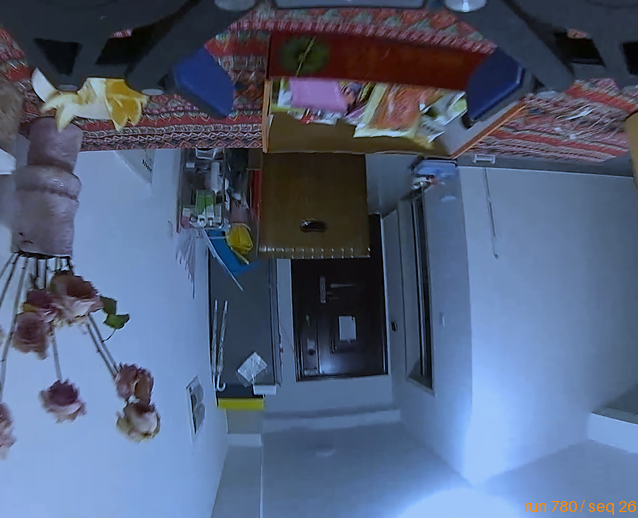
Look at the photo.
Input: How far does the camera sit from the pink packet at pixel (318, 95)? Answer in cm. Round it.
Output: 45 centimetres
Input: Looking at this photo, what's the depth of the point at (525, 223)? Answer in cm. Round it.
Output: 292 centimetres
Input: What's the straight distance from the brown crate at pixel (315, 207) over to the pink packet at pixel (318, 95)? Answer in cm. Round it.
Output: 89 centimetres
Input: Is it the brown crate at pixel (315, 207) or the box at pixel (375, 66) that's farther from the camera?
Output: The brown crate
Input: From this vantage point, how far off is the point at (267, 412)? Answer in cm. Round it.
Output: 470 centimetres
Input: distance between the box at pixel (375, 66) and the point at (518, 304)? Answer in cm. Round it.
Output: 296 centimetres
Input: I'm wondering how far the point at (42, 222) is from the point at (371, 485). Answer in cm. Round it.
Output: 333 centimetres
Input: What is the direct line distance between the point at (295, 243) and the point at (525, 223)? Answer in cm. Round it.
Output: 239 centimetres
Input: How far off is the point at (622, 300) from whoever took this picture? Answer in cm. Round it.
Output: 298 centimetres
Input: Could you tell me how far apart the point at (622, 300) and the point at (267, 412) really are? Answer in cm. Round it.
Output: 424 centimetres
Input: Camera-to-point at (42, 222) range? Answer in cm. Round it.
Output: 52 centimetres
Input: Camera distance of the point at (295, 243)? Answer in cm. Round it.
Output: 136 centimetres
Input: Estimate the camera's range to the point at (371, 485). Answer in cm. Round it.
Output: 301 centimetres
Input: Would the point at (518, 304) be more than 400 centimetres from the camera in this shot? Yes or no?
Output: No
